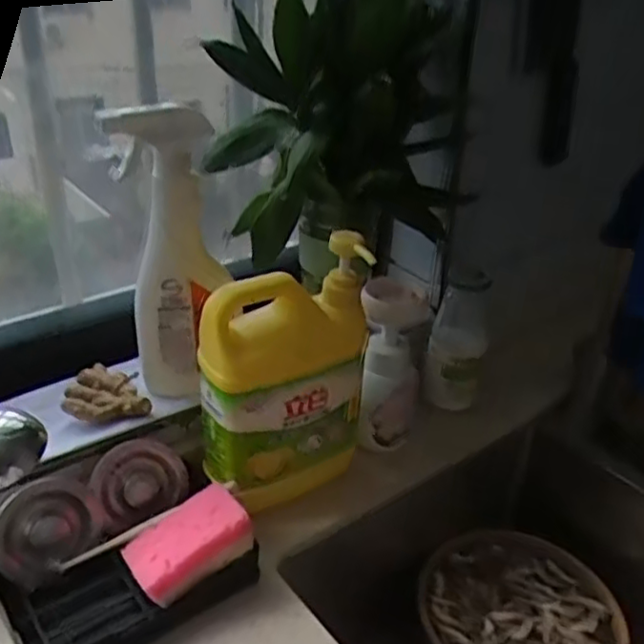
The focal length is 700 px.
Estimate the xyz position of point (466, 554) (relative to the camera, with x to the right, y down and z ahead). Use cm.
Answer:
(16.3, 26.4, 79.3)

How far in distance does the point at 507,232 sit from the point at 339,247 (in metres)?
0.283

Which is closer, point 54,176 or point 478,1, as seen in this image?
point 478,1

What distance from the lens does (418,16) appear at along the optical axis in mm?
586

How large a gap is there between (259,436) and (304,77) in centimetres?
30.5

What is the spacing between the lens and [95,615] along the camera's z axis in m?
0.539

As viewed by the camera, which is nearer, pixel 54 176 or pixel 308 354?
pixel 308 354

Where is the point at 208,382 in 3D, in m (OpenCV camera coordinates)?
(-0.093, 0.049, 0.573)

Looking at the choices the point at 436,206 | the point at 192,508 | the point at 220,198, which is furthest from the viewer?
the point at 220,198

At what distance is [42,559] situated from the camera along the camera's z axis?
55.0cm

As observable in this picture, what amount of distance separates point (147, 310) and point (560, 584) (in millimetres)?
537

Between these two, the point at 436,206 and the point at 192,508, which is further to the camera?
the point at 436,206

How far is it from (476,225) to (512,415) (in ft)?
1.269

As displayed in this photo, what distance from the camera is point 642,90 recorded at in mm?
564

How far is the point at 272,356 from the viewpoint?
0.567 m

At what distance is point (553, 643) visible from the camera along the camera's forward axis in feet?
2.324

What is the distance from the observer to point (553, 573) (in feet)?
2.568

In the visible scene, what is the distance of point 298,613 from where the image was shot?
1.814ft

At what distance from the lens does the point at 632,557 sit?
2.600 feet

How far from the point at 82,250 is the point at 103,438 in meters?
0.281

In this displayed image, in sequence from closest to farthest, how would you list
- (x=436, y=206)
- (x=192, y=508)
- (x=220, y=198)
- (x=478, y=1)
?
(x=192, y=508)
(x=478, y=1)
(x=436, y=206)
(x=220, y=198)

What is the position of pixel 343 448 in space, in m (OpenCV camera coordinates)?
(0.021, 0.120, 0.661)

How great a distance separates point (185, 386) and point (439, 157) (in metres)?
0.319
